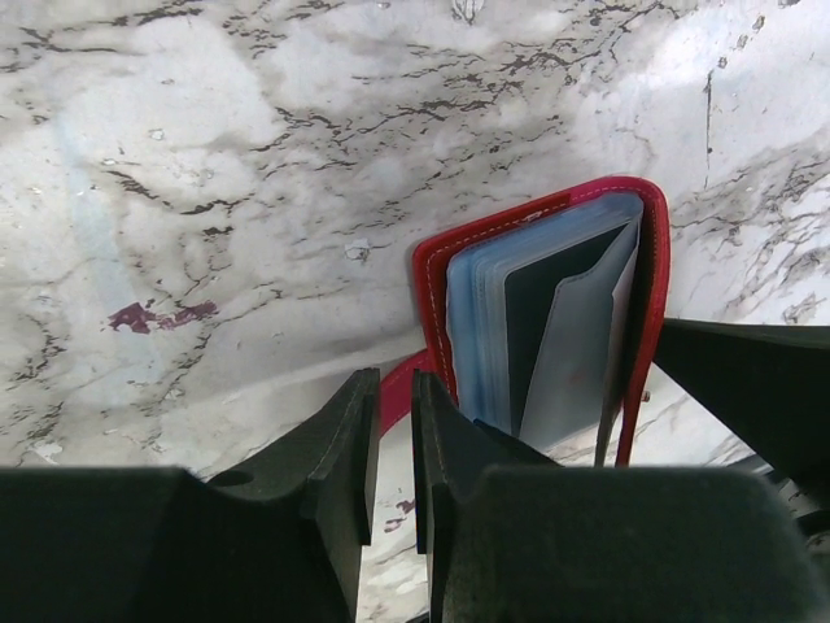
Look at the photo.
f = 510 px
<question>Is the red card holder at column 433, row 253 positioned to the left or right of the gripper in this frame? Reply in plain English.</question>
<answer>Right!</answer>
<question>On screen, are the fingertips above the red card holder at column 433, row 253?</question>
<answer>No</answer>
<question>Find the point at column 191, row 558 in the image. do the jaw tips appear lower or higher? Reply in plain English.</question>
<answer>In the image, the jaw tips appear higher than the point at column 191, row 558.</answer>
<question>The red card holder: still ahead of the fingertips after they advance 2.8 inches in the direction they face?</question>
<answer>no</answer>
